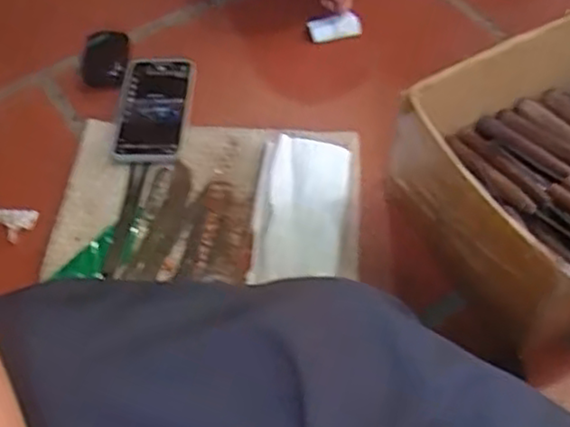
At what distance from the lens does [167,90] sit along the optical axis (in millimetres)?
796

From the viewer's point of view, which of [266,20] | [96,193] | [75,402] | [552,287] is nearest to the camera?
[75,402]

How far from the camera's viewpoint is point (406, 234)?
2.285 ft

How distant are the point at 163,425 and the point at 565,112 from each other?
21.09 inches

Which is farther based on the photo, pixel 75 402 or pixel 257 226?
pixel 257 226

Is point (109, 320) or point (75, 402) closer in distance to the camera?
point (75, 402)

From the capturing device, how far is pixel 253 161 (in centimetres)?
75.5

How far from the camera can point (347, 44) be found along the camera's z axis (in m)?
0.865

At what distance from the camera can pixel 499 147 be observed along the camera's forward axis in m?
0.676

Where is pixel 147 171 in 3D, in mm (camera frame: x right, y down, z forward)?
(-147, -45, 737)

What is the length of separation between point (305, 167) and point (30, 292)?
34.8 cm

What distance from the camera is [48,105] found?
30.93 inches

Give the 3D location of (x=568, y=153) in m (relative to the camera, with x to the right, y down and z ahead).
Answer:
(0.273, -0.057, 0.667)

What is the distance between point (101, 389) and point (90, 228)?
0.350 metres

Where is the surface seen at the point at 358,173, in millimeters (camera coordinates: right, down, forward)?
(79, -43, 750)

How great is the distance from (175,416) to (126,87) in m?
0.518

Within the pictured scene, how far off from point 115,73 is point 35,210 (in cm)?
19.7

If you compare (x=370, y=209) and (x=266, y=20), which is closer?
(x=370, y=209)

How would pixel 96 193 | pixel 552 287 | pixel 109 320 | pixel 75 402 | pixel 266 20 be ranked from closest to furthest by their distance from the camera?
pixel 75 402 → pixel 109 320 → pixel 552 287 → pixel 96 193 → pixel 266 20

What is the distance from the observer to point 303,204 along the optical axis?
0.693 metres

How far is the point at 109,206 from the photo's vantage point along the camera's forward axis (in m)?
0.712

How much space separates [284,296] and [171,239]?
0.291 m

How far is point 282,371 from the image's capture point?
38.0 centimetres
